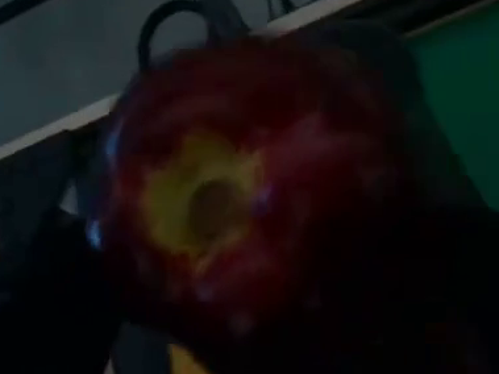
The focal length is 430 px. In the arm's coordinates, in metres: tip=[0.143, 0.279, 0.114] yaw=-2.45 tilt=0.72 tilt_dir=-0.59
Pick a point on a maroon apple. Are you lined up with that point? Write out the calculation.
Maroon apple: pixel (231, 178)
Going straight down, the gripper lands at: (299, 216)
Gap right in the image ≈ -0.007 m
Gap up in the image ≈ 0.002 m
Image right, in the arm's axes = (cos(yaw), sin(yaw)) = (cos(-2.45), sin(-2.45)) = (-0.770, -0.638)
Image up, in the arm's axes = (-sin(yaw), cos(yaw)) = (0.638, -0.770)
Move = gap right * image right + gap up * image up = -0.007 * (-0.770, -0.638) + 0.002 * (0.638, -0.770) = (0.007, 0.003) m
Goal = tip + move = (0.143, 0.279) + (0.007, 0.003) = (0.150, 0.282) m
Length of the move = sqrt(0.007^2 + 0.003^2) = 0.008 m
Lined up (within 0.02 m)? 0.008 < 0.02, so yes
